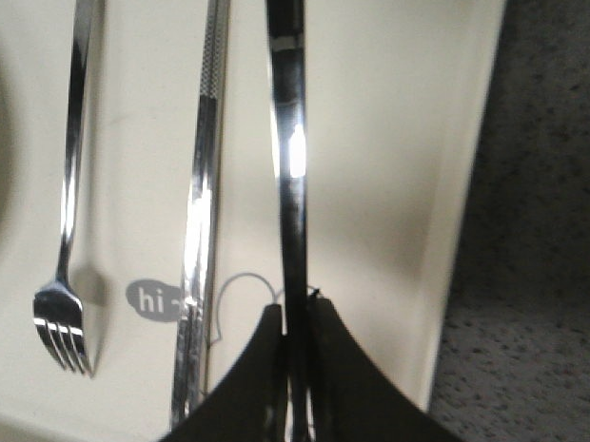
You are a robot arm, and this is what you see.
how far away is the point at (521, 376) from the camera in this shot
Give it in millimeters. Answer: 177 millimeters
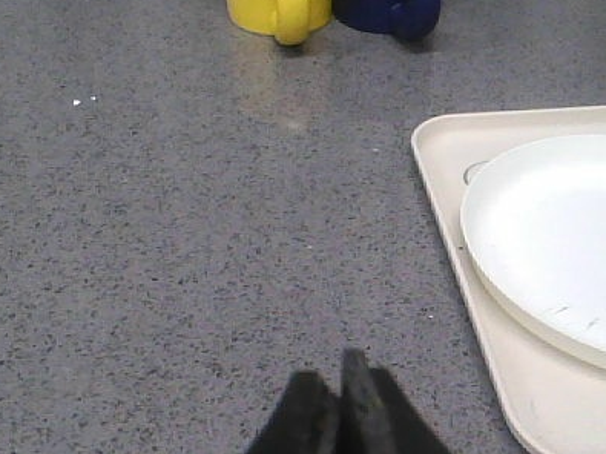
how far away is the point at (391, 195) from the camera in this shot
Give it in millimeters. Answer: 439 millimeters
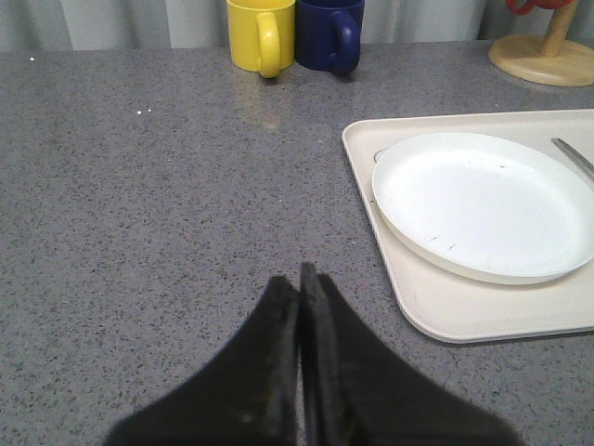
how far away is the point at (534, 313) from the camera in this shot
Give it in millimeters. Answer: 313 millimeters
